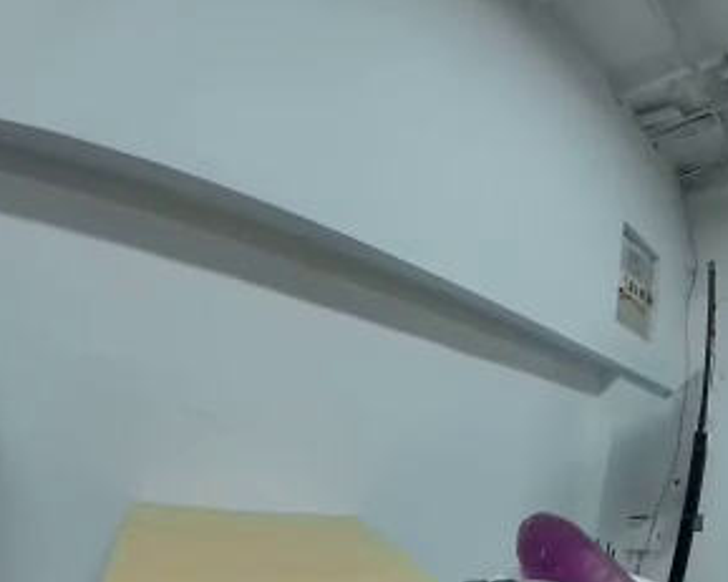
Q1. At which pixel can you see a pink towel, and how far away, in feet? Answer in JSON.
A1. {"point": null, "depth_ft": null}

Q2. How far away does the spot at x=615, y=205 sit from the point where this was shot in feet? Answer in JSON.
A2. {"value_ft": 5.4}

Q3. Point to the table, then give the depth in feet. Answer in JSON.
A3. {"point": [240, 575], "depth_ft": 1.8}

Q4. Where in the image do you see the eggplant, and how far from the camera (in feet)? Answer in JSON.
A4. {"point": [568, 553], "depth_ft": 0.5}

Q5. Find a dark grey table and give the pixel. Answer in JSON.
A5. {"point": null}

